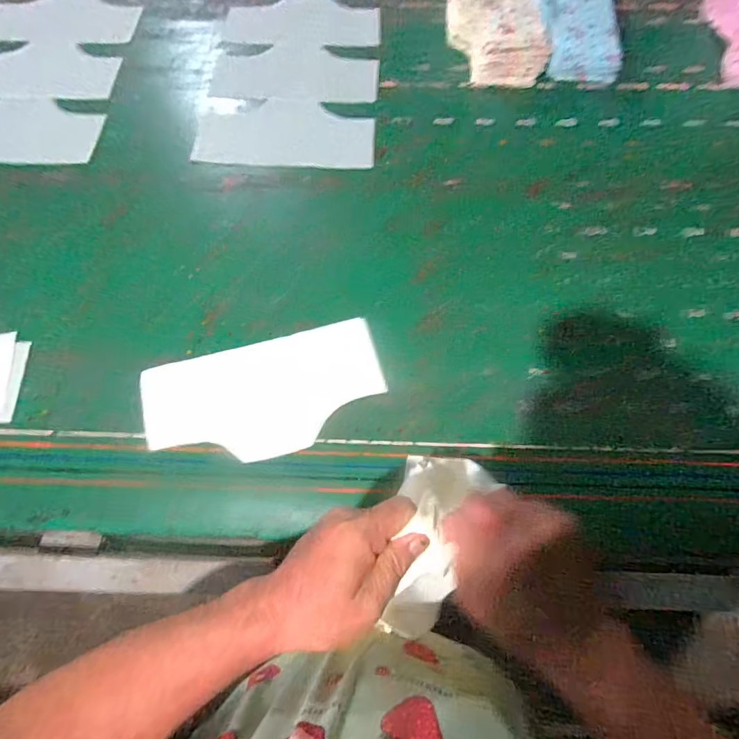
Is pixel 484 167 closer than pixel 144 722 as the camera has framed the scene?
No

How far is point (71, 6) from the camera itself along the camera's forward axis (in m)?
1.00

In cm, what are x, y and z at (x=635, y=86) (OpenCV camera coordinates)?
(51.9, -55.1, 88.0)

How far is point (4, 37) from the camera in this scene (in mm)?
1005

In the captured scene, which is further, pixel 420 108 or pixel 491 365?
pixel 420 108

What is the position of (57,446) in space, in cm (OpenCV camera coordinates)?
(-43.2, 10.6, 62.5)

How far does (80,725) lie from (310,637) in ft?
0.51

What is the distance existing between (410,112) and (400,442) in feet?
2.14

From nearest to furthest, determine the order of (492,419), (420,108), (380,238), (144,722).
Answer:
(144,722) → (492,419) → (380,238) → (420,108)

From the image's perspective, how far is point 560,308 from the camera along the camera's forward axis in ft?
2.21

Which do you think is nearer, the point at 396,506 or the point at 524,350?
the point at 396,506

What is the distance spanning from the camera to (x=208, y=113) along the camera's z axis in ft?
2.86

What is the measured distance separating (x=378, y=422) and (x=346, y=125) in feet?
1.94

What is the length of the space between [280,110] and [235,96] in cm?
10.3

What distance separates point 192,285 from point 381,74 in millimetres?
594

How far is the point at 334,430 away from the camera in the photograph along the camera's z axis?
613 millimetres

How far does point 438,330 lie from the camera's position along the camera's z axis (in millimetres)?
659

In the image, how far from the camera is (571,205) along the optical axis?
739 millimetres

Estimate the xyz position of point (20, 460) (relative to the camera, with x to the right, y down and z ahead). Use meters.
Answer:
(-0.482, 0.126, 0.623)

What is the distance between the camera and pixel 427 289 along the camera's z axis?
0.69m

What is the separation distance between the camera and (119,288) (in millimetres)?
691

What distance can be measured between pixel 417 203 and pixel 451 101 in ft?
0.93

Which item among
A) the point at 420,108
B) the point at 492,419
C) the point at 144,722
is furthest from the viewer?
the point at 420,108
